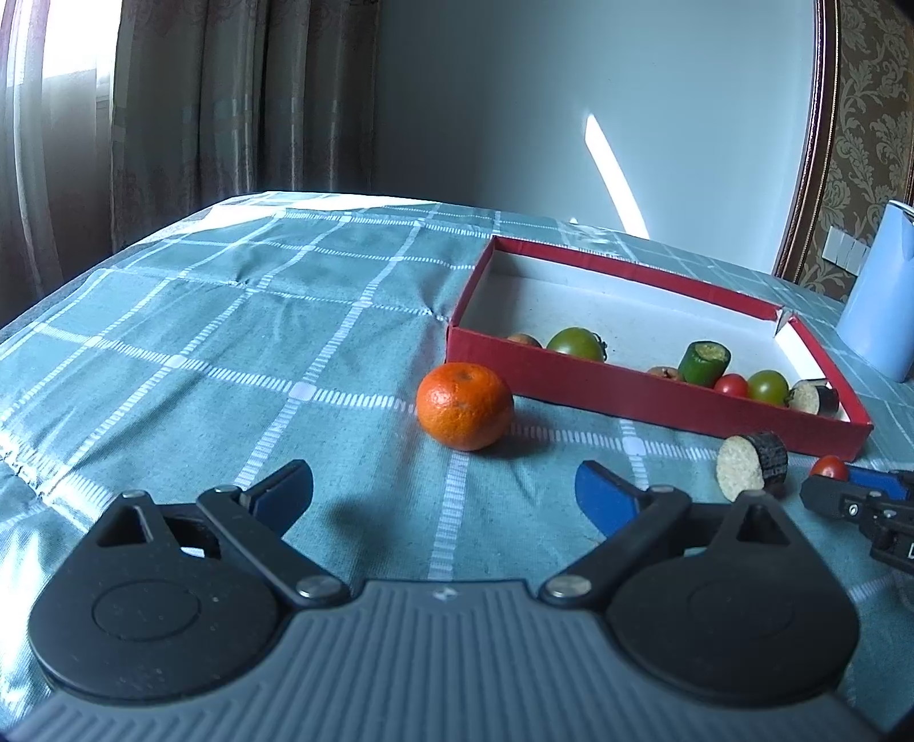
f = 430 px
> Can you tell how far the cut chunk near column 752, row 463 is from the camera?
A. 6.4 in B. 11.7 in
A
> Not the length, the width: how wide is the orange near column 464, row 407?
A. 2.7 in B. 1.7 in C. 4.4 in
B
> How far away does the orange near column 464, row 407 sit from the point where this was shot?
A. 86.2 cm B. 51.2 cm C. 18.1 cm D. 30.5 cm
C
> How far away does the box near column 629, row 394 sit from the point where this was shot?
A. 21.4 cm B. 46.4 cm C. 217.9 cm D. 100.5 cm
A
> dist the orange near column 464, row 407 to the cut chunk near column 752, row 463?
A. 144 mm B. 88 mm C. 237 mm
A
